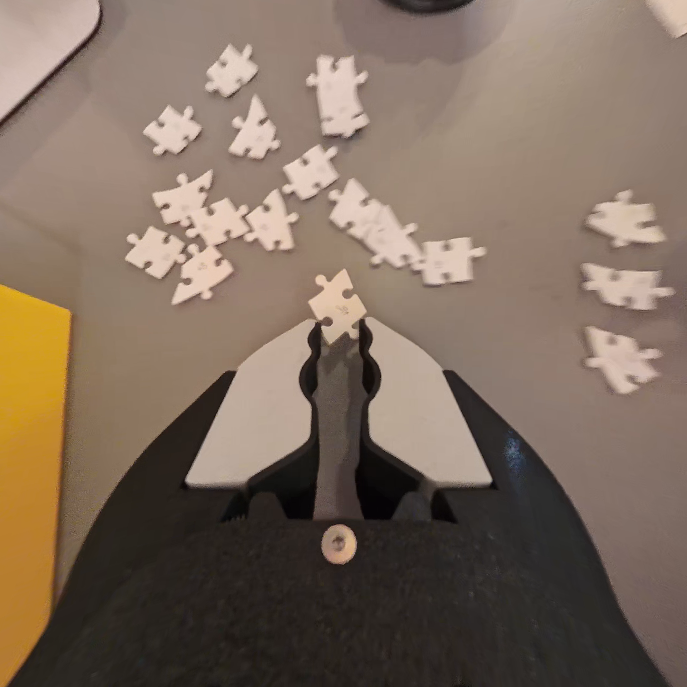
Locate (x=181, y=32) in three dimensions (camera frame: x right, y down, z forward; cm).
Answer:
(-11.7, -22.5, 20.8)

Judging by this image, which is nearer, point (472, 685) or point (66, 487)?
point (472, 685)

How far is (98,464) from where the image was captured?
6.52 inches

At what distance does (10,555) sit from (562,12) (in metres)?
0.451

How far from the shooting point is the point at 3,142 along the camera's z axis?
7.89 inches

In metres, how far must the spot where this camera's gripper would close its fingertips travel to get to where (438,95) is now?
0.176

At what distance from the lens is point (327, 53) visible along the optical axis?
201mm

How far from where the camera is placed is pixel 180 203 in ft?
0.609

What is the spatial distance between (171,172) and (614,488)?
12.77 inches

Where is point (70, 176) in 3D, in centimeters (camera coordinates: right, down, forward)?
(-18.4, -11.3, 19.4)

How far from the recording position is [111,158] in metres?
0.195

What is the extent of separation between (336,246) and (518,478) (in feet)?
0.504

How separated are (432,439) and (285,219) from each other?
0.161 meters

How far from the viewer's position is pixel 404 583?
45mm

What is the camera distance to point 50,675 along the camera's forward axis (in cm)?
3.9

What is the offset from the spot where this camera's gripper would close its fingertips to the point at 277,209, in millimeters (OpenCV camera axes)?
(-40, -75, 39)

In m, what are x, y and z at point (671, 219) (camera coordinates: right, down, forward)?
(0.197, -0.075, 0.174)

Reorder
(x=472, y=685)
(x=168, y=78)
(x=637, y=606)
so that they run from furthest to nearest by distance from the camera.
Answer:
(x=168, y=78)
(x=637, y=606)
(x=472, y=685)

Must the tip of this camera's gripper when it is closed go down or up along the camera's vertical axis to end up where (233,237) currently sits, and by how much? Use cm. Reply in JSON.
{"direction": "up", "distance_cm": 5.7}

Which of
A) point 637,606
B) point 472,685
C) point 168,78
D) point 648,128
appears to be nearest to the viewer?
point 472,685

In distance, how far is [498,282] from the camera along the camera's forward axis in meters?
0.173

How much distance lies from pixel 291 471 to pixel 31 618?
0.192m

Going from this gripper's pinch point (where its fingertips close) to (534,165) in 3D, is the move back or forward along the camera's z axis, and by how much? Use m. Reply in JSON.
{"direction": "forward", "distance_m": 0.039}

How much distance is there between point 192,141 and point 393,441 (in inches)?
9.17

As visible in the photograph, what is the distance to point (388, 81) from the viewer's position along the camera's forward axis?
0.642 feet

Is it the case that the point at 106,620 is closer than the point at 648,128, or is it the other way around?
the point at 106,620
